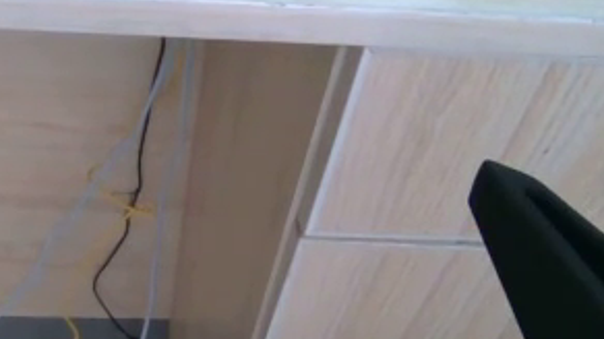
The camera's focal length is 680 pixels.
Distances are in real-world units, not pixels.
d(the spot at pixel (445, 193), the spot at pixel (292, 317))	13.5 centimeters
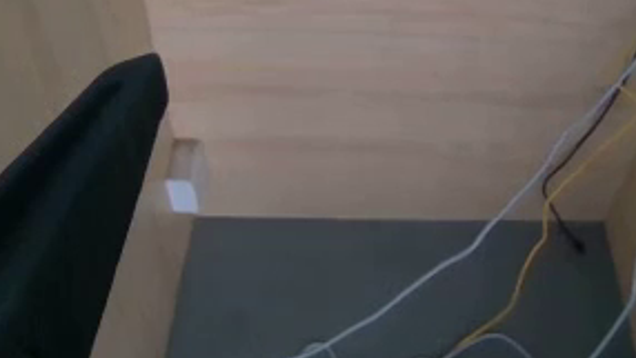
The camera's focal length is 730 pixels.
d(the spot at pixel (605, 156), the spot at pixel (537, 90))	19.4 centimeters
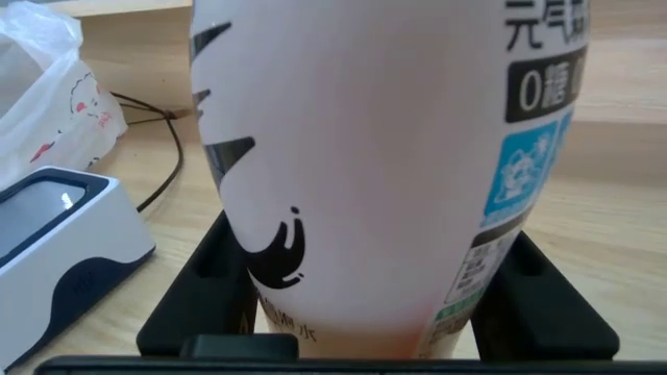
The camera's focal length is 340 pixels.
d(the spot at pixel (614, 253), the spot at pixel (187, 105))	59.7 centimeters
